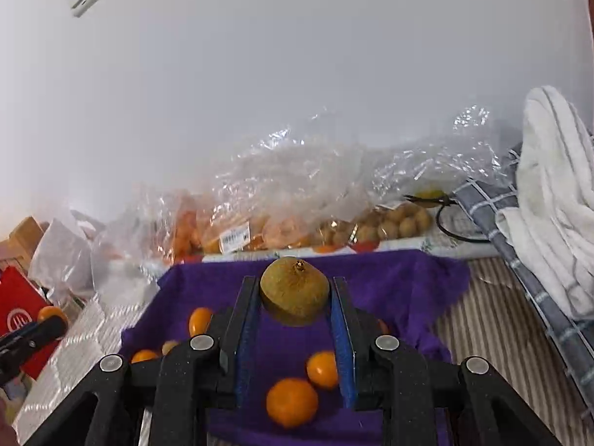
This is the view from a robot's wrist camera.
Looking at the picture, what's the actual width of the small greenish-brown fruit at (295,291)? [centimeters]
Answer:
2.7 centimeters
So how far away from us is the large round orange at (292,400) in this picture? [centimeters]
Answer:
19.9 centimeters
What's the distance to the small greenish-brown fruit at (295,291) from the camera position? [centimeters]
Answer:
10.8 centimeters
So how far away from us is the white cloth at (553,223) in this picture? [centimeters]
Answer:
19.3 centimeters
